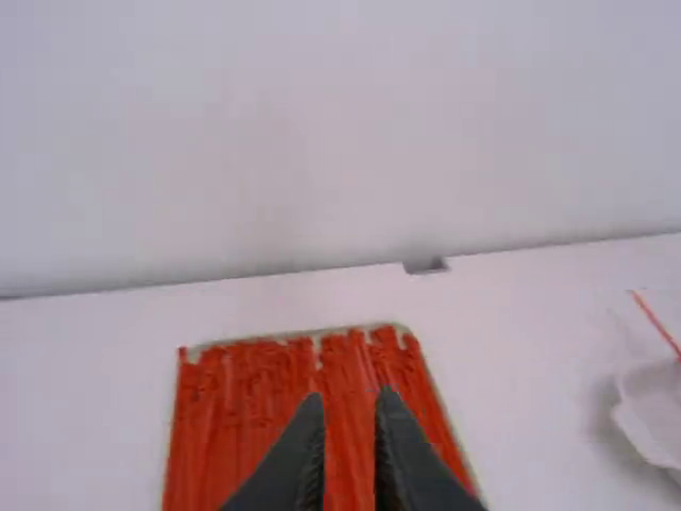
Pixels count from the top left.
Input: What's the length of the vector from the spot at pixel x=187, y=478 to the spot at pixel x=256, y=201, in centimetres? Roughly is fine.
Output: I get 32 cm.
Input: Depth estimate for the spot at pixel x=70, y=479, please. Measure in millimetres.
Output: Depth: 349 mm.
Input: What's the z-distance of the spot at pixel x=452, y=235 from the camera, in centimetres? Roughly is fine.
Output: I'd estimate 63 cm.
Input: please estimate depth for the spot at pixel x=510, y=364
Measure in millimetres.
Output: 473 mm, roughly.
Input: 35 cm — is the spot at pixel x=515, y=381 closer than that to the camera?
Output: no
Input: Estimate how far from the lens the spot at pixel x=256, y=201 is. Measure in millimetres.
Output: 527 mm, roughly.
